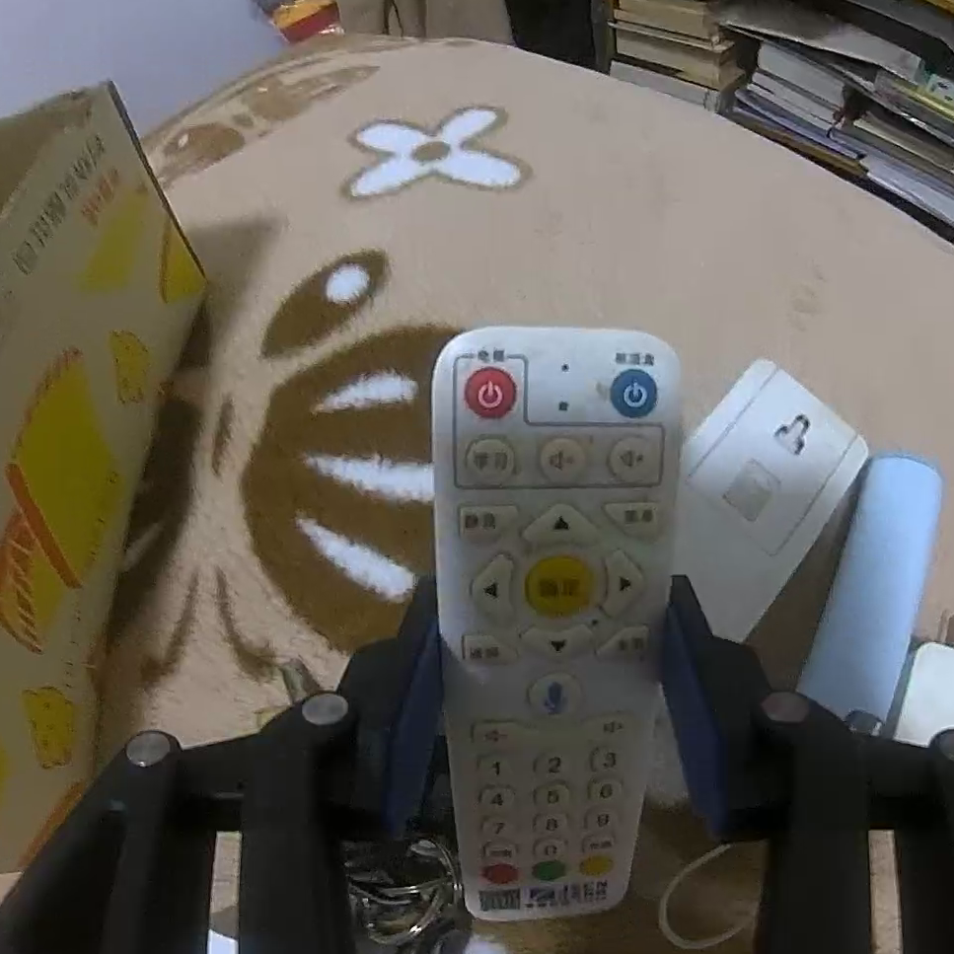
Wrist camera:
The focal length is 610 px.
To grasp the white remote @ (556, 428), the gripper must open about 0.040 m.
